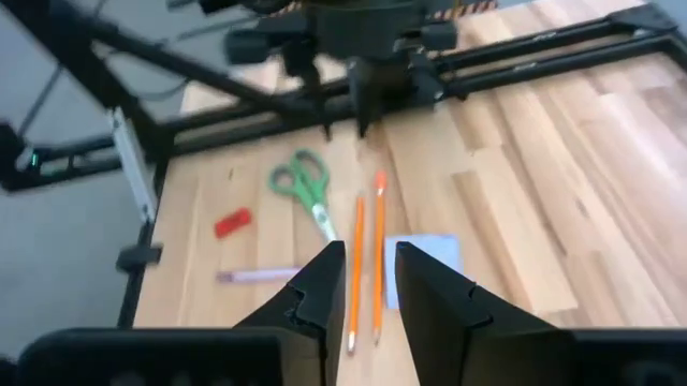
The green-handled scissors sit 46cm from the camera.
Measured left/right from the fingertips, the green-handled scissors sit 6cm left.
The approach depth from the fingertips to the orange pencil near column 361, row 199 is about 31cm.
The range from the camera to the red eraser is 45cm.
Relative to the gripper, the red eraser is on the left.
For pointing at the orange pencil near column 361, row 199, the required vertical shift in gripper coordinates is down.
